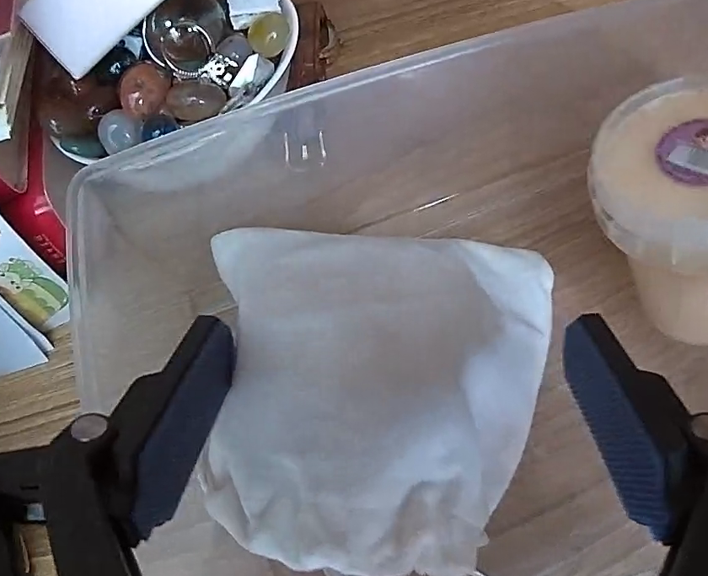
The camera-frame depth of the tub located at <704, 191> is 109 millimeters.
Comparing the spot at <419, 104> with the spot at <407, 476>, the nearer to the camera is the spot at <407, 476>.
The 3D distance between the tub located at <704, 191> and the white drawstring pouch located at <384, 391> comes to 95 millimeters.
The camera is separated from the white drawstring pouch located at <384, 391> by 122 millimeters.
